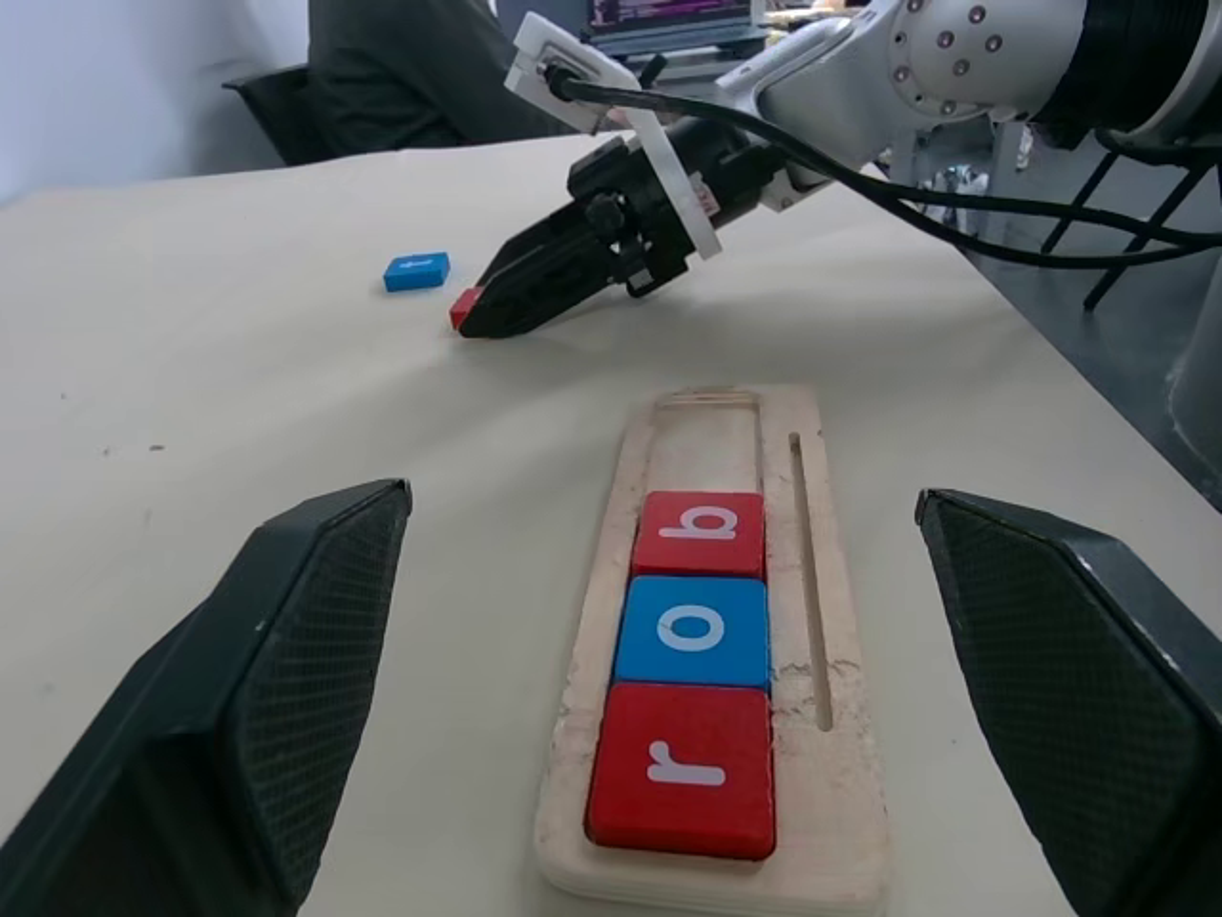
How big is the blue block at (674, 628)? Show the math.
Real span ≈ 2.9 cm
Edge pixels: (623, 625), (768, 635)
Span in the image = sqrt((768 - 623)^2 + (635 - 625)^2) = 145 px
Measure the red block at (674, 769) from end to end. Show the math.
Real span ≈ 2.9 cm
Edge pixels: (597, 766), (772, 775)
Span in the image = sqrt((772 - 597)^2 + (775 - 766)^2) = 175 px
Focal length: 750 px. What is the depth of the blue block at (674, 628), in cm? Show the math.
Distance from the camera = focal length * real span / span in the image = 750 * 2.9 / 145 = 15.0 cm
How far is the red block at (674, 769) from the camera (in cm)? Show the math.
Distance from the camera = focal length * real span / span in the image = 750 * 2.9 / 175 = 12.4 cm
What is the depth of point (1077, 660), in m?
0.07
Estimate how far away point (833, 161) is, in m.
0.27
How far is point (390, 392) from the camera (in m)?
0.28
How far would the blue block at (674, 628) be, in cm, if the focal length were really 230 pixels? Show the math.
Distance from the camera = focal length * real span / span in the image = 230 * 2.9 / 145 = 4.6 cm
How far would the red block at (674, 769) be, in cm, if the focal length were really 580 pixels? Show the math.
Distance from the camera = focal length * real span / span in the image = 580 * 2.9 / 175 = 9.6 cm
